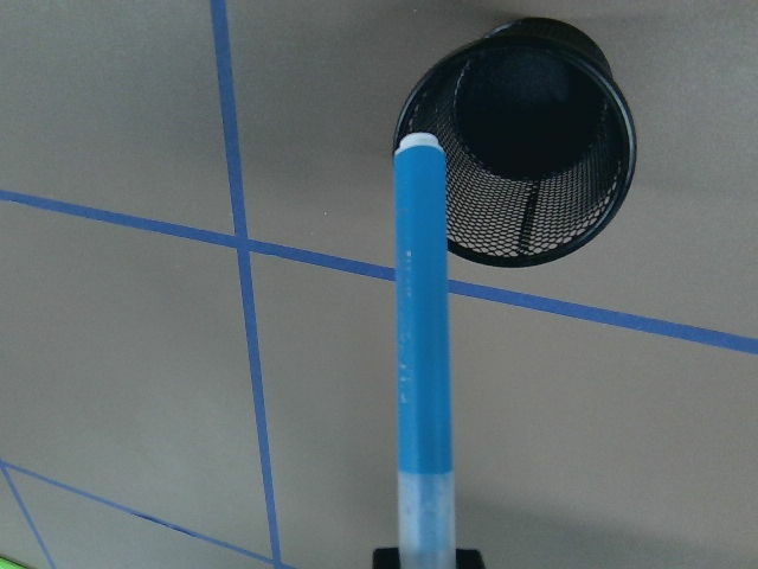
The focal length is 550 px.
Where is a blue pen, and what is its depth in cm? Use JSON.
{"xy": [424, 432], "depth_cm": 14.5}
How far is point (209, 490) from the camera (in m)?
0.582
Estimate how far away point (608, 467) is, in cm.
39.2
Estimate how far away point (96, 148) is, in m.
0.394
